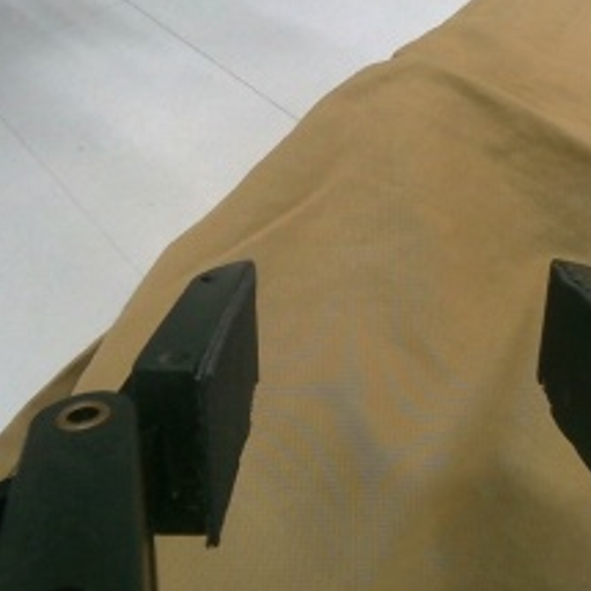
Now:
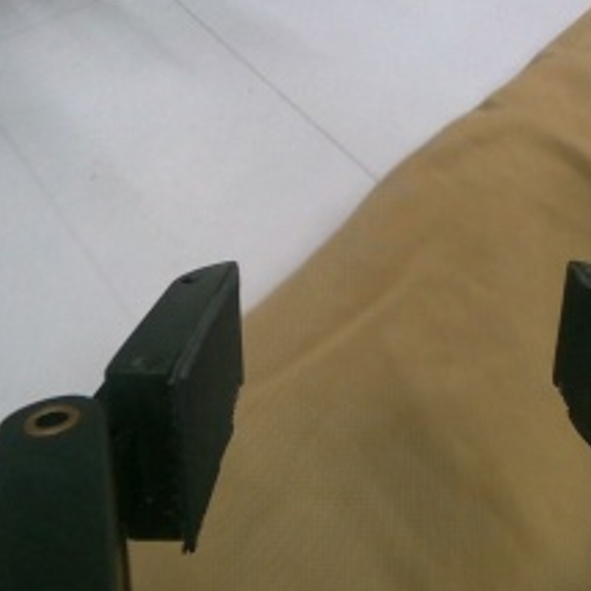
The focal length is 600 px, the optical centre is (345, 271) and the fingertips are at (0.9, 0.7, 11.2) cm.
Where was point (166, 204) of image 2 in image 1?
[144, 164]
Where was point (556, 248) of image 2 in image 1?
[454, 159]
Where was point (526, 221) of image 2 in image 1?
[426, 135]
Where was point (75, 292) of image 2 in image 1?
[73, 236]
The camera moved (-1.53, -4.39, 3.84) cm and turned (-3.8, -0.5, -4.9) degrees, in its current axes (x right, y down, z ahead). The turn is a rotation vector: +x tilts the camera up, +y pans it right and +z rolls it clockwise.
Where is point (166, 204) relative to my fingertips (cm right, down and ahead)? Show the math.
Match in image 1: (144, 164)
Lens distortion: small
Corrected for the turn = (144, 164) rotated by (3.8, 0.5, 4.9) degrees = (159, 106)
Shift in y = 106 − 204 = -98 px
Pixels from centre = 106 − 271 = -165 px
Depth = (focal length × move down − pixels from centre × move ahead) / shift = (600 × (-4.39) − (-165) × 3.84) / (-98) = (-2634 − (-633.6)) / (-98) = -2000.4 / (-98) = 20.4 cm
Right of the camera = (x − centre x) × depth / focal length = (166 − 345) × 20.4 / 600 = -6.1 cm
Down from the camera = (y − centre y) × depth / focal length = (204 − 271) × 20.4 / 600 = -2.3 cm
From the fingertips = (right, down, depth) − fingertips = (-6.1, -2.3, 20.4) − (0.9, 0.7, 11.2) = (-7.0, -3.0, 9.2) cm
Would closing now pinch that exact spot? no
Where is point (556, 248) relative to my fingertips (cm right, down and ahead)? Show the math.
Match in image 1: (454, 159)
Lens distortion: small
Corrected for the turn = (454, 159) rotated by (3.8, 0.5, 4.9) degrees = (472, 127)
Shift in y = 127 − 248 = -121 px
Pixels from centre = 127 − 271 = -144 px
Depth = (focal length × move down − pixels from centre × move ahead) / shift = (600 × (-4.39) − (-144) × 3.84) / (-121) = (-2634 − (-552.96)) / (-121) = -2081.04 / (-121) = 17.2 cm
Right of the camera = (x − centre x) × depth / focal length = (556 − 345) × 17.2 / 600 = 6.0 cm
Down from the camera = (y − centre y) × depth / focal length = (248 − 271) × 17.2 / 600 = -0.7 cm
From the fingertips = (right, down, depth) − fingertips = (6.0, -0.7, 17.2) − (0.9, 0.7, 11.2) = (5.1, -1.4, 6.0) cm
Would closing now pinch that exact spot? no
